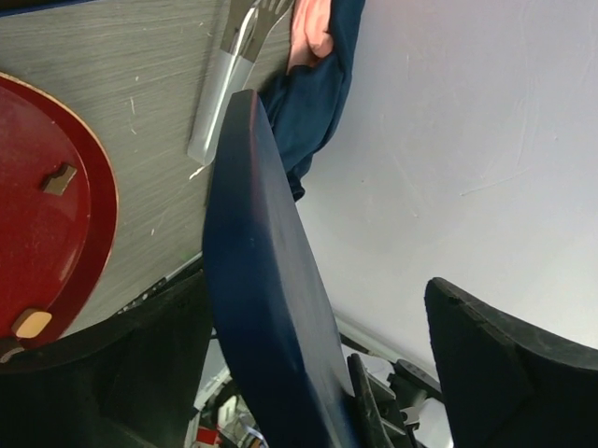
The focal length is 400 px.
Prompt: In the actual world, point (0, 395) is how far from point (206, 90)?
Response: 0.427 metres

Prompt: Roughly how far is point (262, 69) from point (340, 62) in the actual scene?
Response: My estimate is 0.145 metres.

Prompt: For point (340, 62) and point (0, 395), which is farther from the camera?
Response: Point (340, 62).

